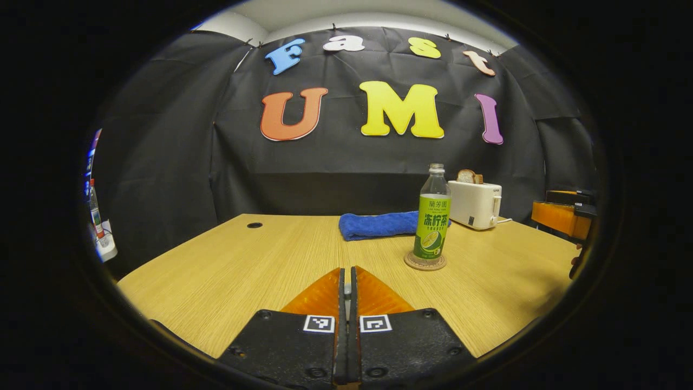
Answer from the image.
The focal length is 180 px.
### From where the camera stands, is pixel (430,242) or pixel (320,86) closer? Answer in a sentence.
Of pixel (320,86) and pixel (430,242), the one nearer the lens is pixel (430,242).

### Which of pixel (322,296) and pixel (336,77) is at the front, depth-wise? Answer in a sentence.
The nearer to the camera, of pixel (322,296) and pixel (336,77), is pixel (322,296).

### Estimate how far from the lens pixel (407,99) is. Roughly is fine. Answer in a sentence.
The distance from the camera to pixel (407,99) is 57 cm.

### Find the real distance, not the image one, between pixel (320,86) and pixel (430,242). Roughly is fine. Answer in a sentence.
Measured point to point, pixel (320,86) and pixel (430,242) are 79 cm apart.

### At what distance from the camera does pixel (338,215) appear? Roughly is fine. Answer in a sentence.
In this image, the depth of pixel (338,215) is roughly 67 cm.

